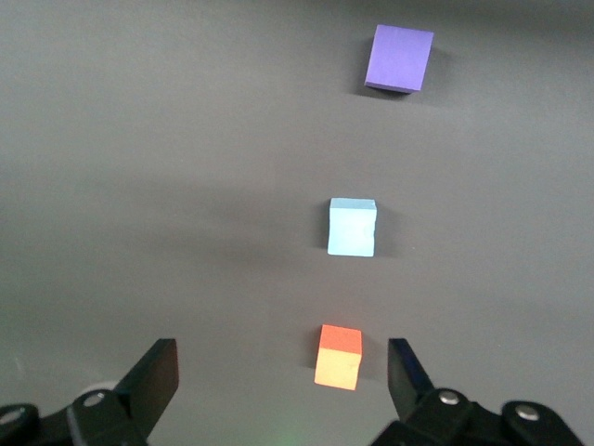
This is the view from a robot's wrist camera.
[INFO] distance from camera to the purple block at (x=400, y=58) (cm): 39.2
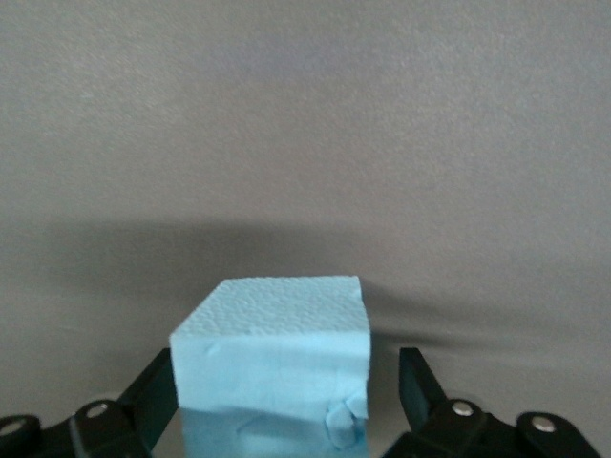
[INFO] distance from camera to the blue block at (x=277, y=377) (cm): 10.3
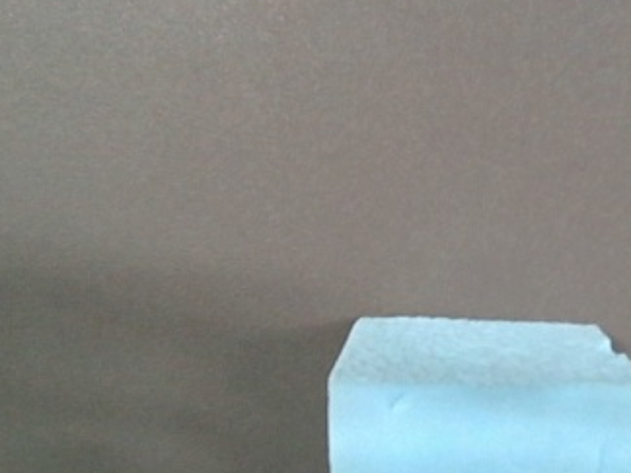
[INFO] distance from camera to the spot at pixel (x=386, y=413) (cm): 13.3
